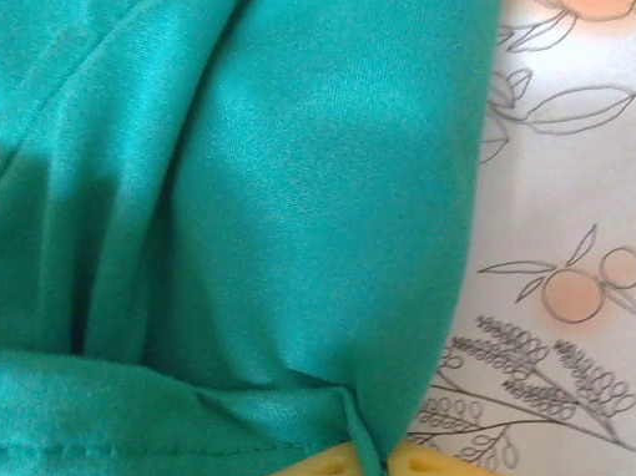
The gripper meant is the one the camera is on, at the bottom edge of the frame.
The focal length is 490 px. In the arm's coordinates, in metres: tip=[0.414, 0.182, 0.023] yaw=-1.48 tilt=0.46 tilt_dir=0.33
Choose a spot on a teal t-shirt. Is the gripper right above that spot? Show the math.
Teal t-shirt: at (221, 170)
Where the gripper would land: (379, 452)
Offset right in the picture ≈ -0.031 m
Offset up in the picture ≈ 0.058 m
Picture right, in the arm's axes = (cos(yaw), sin(yaw)) = (cos(-1.48), sin(-1.48)) = (0.091, -0.996)
Picture up, in the arm's axes = (-sin(yaw), cos(yaw)) = (0.996, 0.091)
Move = offset right * picture right + offset up * picture up = -0.031 * (0.091, -0.996) + 0.058 * (0.996, 0.091) = (0.055, 0.036) m
Target = tip + move = (0.414, 0.182) + (0.055, 0.036) = (0.469, 0.218) m
Length of the move = sqrt(0.055^2 + 0.036^2) = 0.066 m
Lined up (within 0.02 m)? 0.066 >= 0.02, so no
